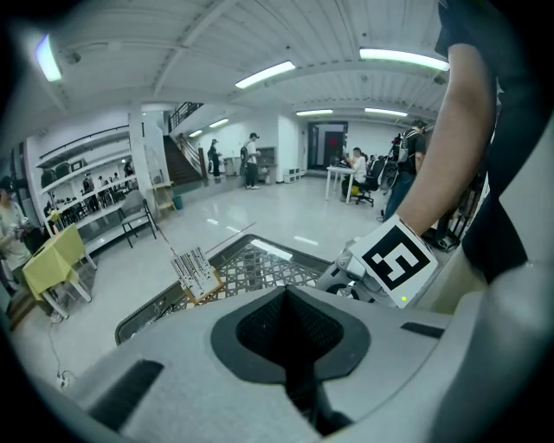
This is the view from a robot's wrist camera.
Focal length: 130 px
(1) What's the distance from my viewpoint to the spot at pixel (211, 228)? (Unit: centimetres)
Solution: Depth: 189.2 cm.
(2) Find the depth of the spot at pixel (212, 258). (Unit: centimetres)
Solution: The camera is 44.1 cm from the spot at pixel (212, 258).
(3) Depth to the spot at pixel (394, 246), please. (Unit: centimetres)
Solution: Maybe 10.4 cm.
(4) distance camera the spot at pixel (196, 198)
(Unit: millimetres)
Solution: The depth is 3059 mm.
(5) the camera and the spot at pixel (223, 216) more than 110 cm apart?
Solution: Yes
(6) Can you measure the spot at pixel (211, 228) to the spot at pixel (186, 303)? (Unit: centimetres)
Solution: Roughly 180.8 cm in a straight line.
